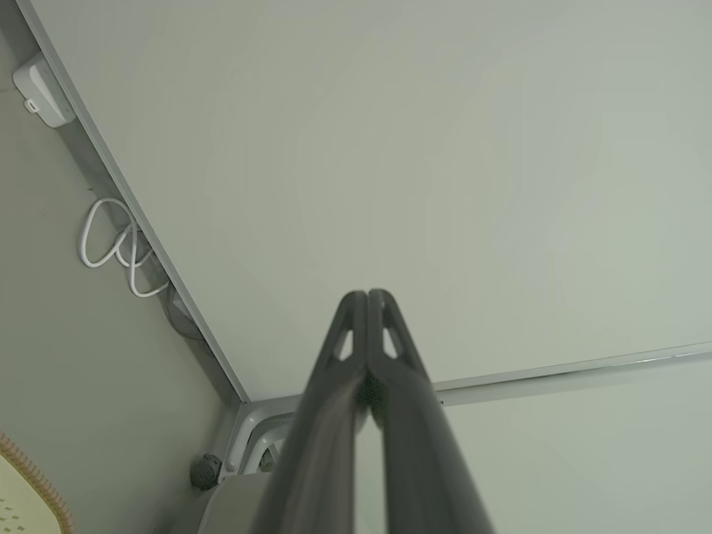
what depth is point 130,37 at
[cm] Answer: around 61.4 cm
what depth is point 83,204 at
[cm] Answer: around 73.4 cm
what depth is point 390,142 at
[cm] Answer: around 65.8 cm
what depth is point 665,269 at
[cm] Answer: around 72.7 cm
